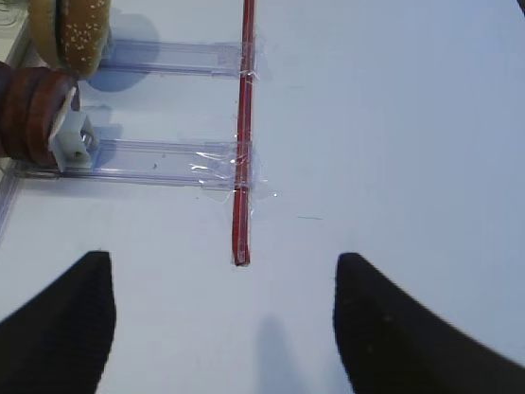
The side offset from the fingertips to the patties at 15,113 works out to 13 cm left.
To line the gripper up with the red strip at 246,89, it needs to move 2 cm right.
Only counting the approach direction, the red strip at 246,89 is forward of the fingertip plane by 29 cm.
